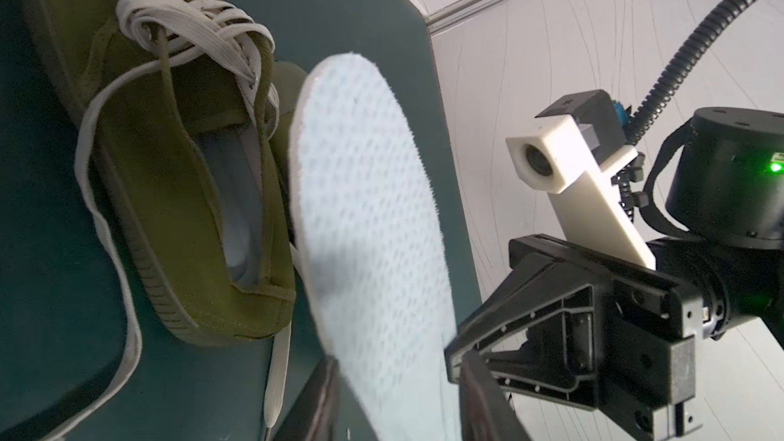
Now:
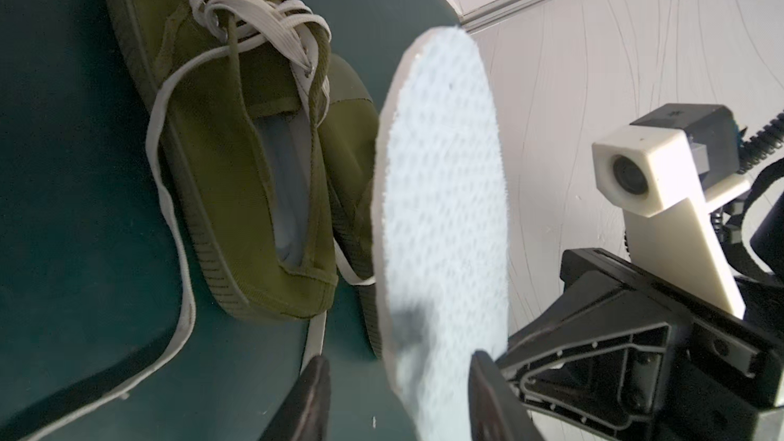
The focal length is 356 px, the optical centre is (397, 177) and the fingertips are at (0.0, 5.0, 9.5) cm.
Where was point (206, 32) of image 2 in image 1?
[137, 46]
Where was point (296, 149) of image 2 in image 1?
[249, 163]
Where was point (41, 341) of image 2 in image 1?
out of view
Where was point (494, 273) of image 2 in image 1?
[432, 263]
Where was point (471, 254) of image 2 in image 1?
[403, 246]
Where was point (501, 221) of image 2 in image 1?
[430, 215]
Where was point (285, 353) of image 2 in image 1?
[249, 376]
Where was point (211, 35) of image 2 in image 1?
[143, 49]
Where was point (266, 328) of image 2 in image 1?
[226, 353]
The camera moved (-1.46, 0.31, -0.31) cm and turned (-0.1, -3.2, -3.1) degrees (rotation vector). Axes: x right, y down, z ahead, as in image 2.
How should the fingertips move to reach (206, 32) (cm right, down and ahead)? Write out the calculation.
In image 1: (137, 46)
Lens distortion: small
Corrected for the turn = (137, 46) rotated by (0.1, 3.2, 3.1) degrees = (173, 37)
Shift in x = 173 − 206 = -33 px
Pixels from centre = 173 − 397 = -224 px
Depth = (focal length × move right − pixels from centre × move ahead) ÷ shift = (356 × (-1.46) − (-224) × (-0.31)) ÷ (-33) = (-519.76 − 69.44) ÷ (-33) = -589.2 ÷ (-33) = 17.9 cm
Right of the camera ≈ -9.7 cm
Down from the camera ≈ -6.8 cm
From the fingertips = (right, down, depth) − fingertips = (-9.7, -6.8, 17.9) − (0.0, 5.0, 9.5) = (-9.7, -11.8, 8.4) cm
Between the fingers? no
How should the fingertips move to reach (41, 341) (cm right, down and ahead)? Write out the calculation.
In image 1: out of view, so can't triangulate
Depth by eye ≈ 14.0 cm
Right of the camera ≈ -14.0 cm
Down from the camera ≈ 6.1 cm
From the fingertips = (right, down, depth) − fingertips = (-14.0, 6.1, 14.0) − (0.0, 5.0, 9.5) = (-14.0, 1.1, 4.5) cm
Between the fingers? no
